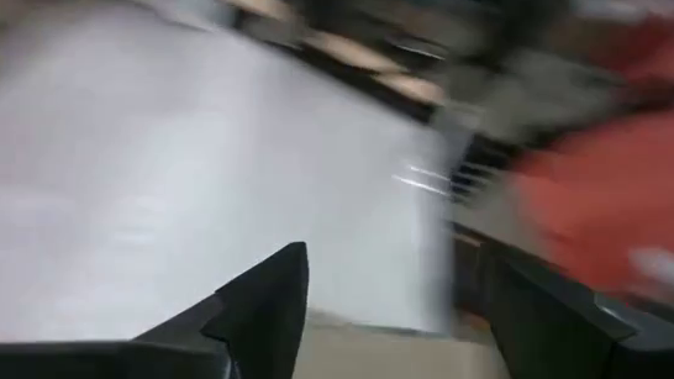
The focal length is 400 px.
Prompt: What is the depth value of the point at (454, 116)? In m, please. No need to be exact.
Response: 1.00 m

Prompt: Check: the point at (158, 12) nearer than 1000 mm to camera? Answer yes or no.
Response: yes

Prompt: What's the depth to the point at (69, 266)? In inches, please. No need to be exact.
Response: 19 in

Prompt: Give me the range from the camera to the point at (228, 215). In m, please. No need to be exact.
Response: 0.60 m

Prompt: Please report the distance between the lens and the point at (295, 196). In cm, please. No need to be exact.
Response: 68 cm

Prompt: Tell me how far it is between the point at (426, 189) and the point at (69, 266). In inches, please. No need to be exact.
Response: 25 in

